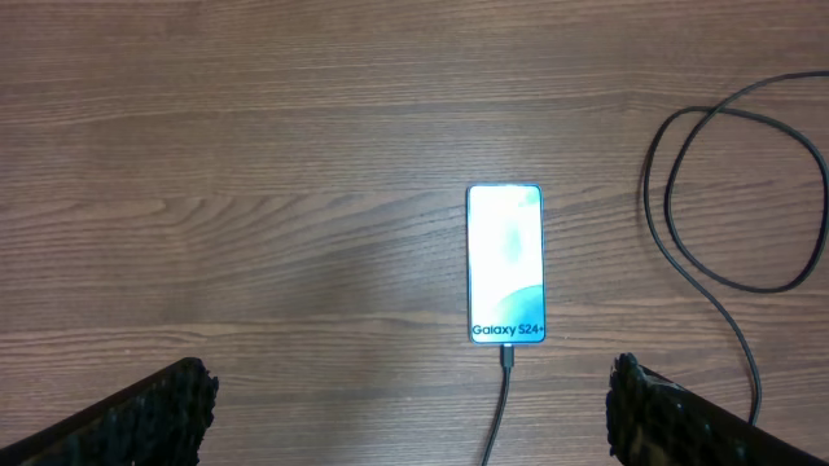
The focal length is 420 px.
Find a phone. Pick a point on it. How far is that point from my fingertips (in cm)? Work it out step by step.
Where the fingertips would meet: pixel (411, 382), depth: about 9.5 cm
Phone: pixel (504, 264), depth: about 41.5 cm
Forward = object depth - fingertip depth = 41.5 - 9.5 = 32.0 cm
Right of the fingertips: about 8.8 cm
Down from the fingertips: about -0.3 cm
Straight-line distance = sqrt(forward^2 + right^2 + down^2) = sqrt(32.0^2 + 8.8^2 + (-0.3)^2) = 33.2 cm
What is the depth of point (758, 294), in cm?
43.5
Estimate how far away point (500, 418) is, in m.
0.41
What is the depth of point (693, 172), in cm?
44.4
